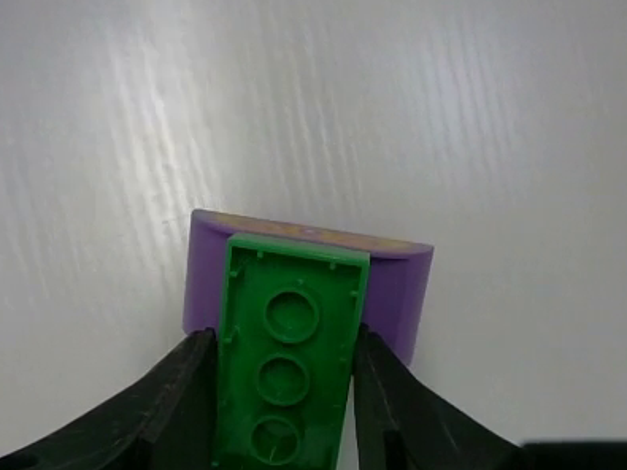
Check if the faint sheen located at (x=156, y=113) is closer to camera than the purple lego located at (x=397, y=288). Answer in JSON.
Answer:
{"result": false}
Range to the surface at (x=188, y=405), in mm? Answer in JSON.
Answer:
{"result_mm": 106}
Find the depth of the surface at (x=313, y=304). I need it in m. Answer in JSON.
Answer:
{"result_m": 0.136}
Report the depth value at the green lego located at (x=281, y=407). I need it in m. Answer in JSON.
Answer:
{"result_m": 0.145}
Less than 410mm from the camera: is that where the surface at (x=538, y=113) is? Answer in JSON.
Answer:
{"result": true}
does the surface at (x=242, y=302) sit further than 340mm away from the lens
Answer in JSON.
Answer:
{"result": false}
